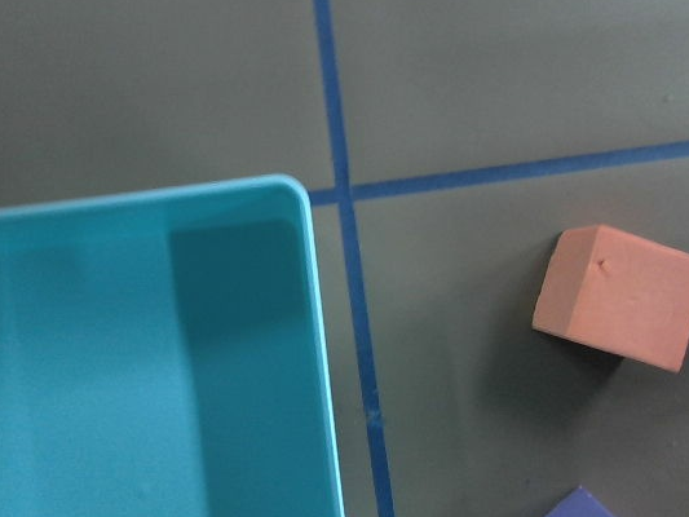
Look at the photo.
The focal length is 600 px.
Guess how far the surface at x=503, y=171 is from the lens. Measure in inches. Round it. about 15 in
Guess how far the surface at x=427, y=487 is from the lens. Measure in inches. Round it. about 15 in
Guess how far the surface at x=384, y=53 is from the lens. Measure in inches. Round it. about 15 in
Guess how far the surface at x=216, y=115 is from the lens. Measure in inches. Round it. about 15 in
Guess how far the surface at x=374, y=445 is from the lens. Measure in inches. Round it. about 15 in
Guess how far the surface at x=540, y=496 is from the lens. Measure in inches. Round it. about 15 in
